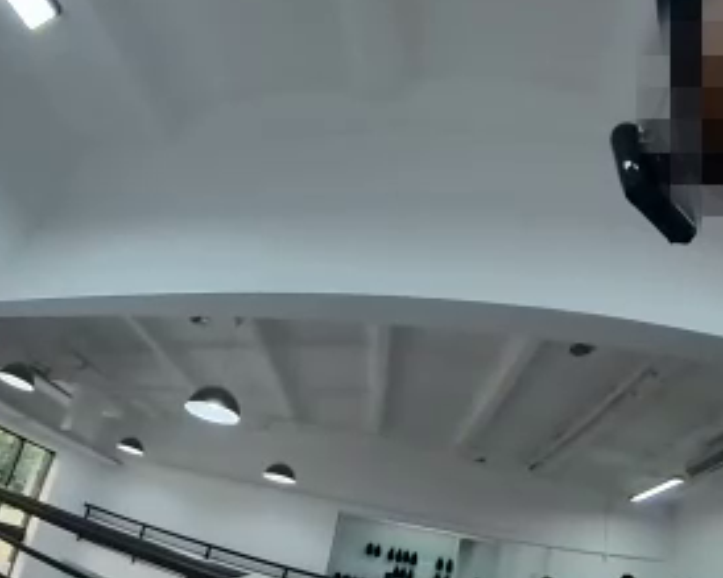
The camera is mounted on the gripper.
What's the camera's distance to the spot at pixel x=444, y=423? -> Depth: 21.3 ft.
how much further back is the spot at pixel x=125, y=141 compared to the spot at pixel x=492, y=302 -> The spot at pixel x=125, y=141 sits 3.3 ft further back.
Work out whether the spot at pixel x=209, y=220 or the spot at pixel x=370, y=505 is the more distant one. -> The spot at pixel x=370, y=505 is further away.
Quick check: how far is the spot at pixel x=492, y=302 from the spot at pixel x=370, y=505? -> I'd say 20.2 ft.
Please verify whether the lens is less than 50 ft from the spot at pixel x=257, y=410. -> yes
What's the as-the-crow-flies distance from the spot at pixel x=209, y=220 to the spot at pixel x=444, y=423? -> The distance is about 17.8 ft.
